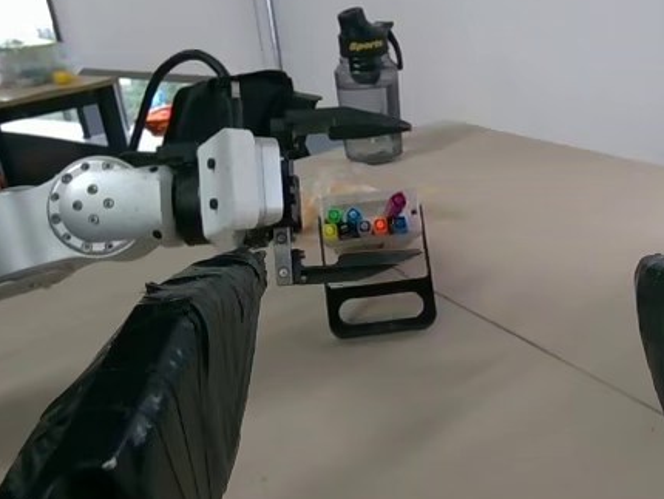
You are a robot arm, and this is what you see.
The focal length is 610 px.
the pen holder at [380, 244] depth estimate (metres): 0.424
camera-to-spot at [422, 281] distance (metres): 0.426
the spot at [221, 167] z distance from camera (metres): 0.309
